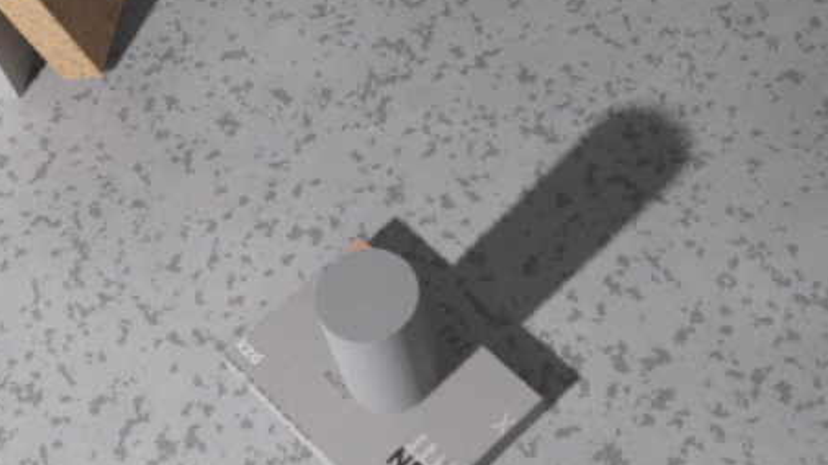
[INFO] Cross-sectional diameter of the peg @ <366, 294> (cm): 2.6
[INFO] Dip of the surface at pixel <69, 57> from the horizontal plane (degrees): 90
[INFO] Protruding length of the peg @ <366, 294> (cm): 4.3
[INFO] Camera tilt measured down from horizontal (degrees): 60
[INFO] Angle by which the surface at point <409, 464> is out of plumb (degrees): 90
